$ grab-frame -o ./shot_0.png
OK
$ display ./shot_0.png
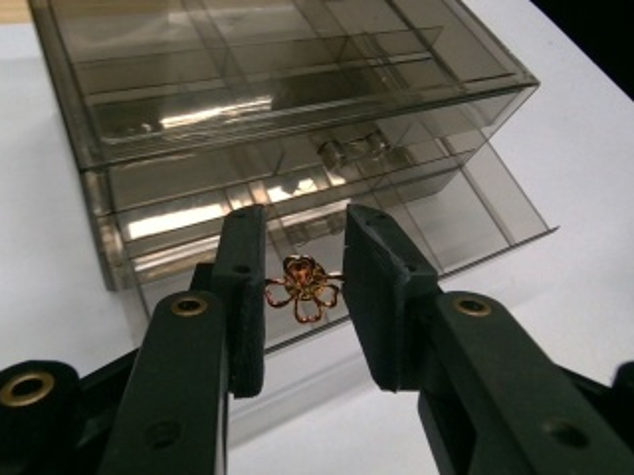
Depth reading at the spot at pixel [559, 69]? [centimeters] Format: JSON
{"answer_cm": 47}
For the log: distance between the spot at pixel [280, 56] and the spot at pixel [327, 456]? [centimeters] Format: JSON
{"answer_cm": 21}
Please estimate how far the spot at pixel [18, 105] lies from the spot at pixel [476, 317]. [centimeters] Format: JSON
{"answer_cm": 30}
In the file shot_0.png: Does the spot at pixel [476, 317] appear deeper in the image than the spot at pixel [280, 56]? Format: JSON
{"answer": false}
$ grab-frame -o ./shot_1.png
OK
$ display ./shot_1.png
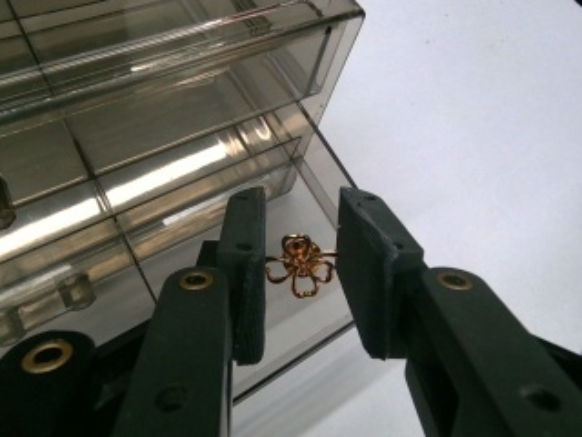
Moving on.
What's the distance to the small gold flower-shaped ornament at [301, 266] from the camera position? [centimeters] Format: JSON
{"answer_cm": 9}
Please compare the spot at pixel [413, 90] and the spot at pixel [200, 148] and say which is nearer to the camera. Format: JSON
{"answer": "spot at pixel [200, 148]"}
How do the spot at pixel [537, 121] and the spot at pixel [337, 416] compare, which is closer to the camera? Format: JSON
{"answer": "spot at pixel [337, 416]"}
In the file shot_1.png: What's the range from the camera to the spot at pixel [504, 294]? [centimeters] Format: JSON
{"answer_cm": 20}
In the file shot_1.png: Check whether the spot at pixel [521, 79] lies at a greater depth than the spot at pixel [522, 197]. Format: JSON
{"answer": true}
